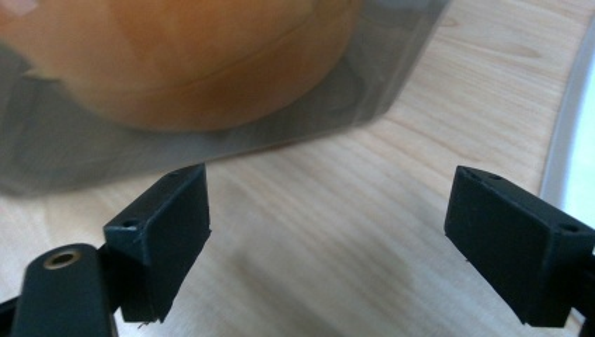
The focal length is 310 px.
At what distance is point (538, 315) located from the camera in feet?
0.21

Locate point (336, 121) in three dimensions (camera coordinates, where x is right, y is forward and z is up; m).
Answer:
(0.019, 0.150, 0.023)

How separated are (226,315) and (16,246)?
3.51 inches

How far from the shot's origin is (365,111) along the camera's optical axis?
0.505 ft

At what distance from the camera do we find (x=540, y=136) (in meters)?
0.15

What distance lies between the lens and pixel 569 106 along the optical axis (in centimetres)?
15.8

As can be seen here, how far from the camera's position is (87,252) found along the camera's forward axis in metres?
0.06

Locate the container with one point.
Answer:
(351, 106)

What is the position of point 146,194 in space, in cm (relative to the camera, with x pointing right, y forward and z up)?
(-3.6, 7.2, -0.6)

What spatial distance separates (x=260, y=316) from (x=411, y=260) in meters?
0.06

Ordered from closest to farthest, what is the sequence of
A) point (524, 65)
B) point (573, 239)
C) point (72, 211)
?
1. point (573, 239)
2. point (72, 211)
3. point (524, 65)

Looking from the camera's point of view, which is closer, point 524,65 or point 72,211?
point 72,211

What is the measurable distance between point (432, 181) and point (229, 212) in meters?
0.09

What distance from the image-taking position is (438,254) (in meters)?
0.12

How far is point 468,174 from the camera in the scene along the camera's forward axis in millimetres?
82

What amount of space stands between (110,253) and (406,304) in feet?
0.32

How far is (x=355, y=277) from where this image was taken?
0.11 meters

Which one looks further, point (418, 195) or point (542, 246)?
point (418, 195)
